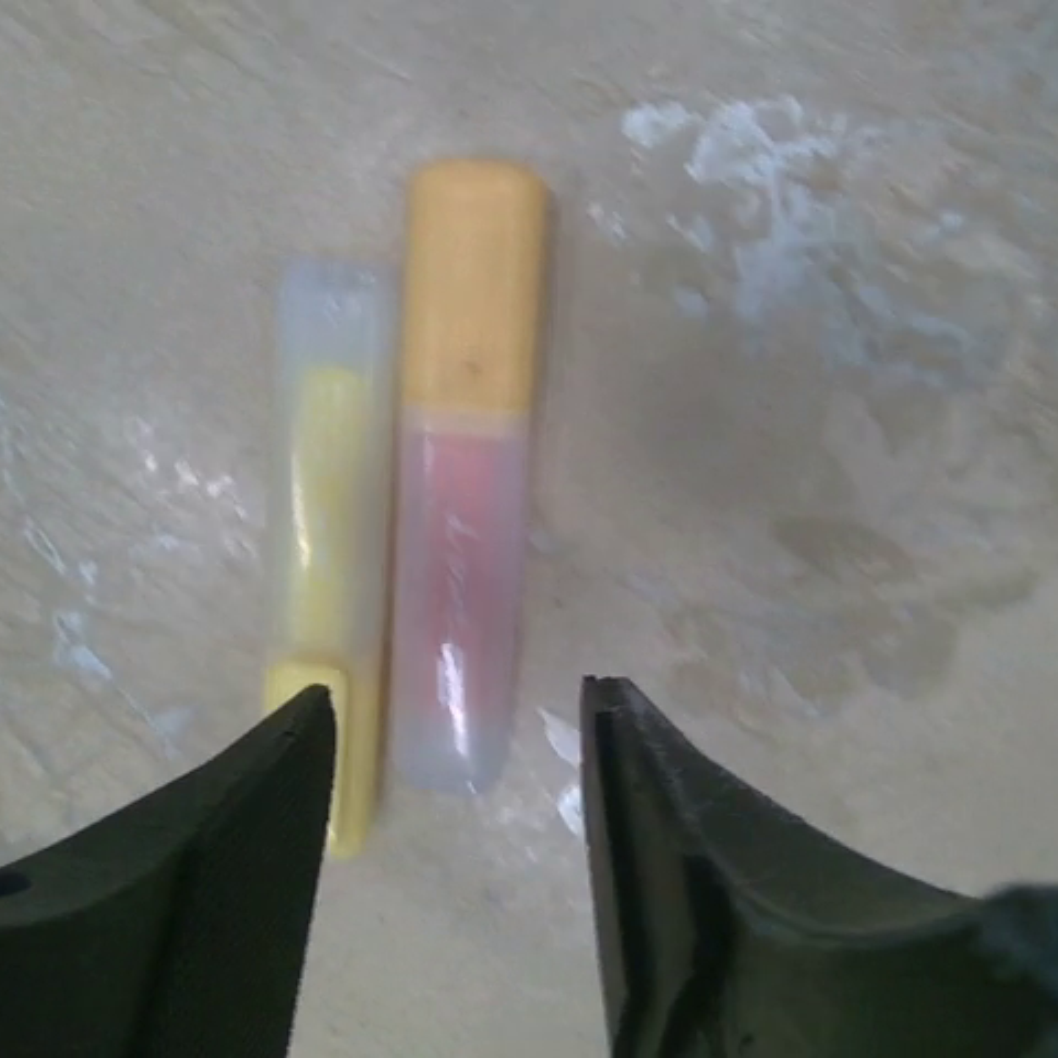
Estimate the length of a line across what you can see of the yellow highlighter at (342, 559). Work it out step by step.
Actual span ≈ 1.8 cm
Edge pixels: (289, 558), (386, 561)
Apparent span = √((386 - 289)² + (561 - 558)²) = 97 px
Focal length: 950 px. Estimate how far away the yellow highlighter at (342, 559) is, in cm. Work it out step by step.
Depth = focal length × actual span / apparent span = 950 × 1.8 / 97 = 17.6 cm
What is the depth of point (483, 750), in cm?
19.0
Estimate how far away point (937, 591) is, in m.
0.185
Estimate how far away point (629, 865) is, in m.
0.099
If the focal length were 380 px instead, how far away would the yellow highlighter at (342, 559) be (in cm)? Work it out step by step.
Depth = focal length × actual span / apparent span = 380 × 1.8 / 97 = 7.1 cm
